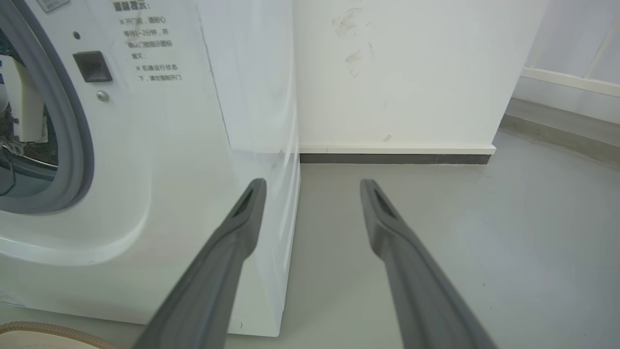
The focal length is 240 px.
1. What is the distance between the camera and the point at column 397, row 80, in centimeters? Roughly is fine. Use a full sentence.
The point at column 397, row 80 is at a depth of 74 centimeters.
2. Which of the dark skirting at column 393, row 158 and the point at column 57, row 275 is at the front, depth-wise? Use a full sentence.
When the dark skirting at column 393, row 158 and the point at column 57, row 275 are compared by distance to the camera, the closer is the point at column 57, row 275.
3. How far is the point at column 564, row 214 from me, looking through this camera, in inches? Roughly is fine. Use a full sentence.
In camera coordinates, the point at column 564, row 214 has a depth of 26 inches.
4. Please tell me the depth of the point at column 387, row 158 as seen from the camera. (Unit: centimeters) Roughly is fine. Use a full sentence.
From where the picture was taken, the point at column 387, row 158 is about 89 centimeters away.
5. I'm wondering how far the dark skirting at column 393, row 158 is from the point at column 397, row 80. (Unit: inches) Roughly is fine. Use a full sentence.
Measured point to point, the point at column 397, row 80 and the dark skirting at column 393, row 158 are 11 inches apart.
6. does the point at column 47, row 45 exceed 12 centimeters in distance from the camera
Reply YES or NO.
YES.
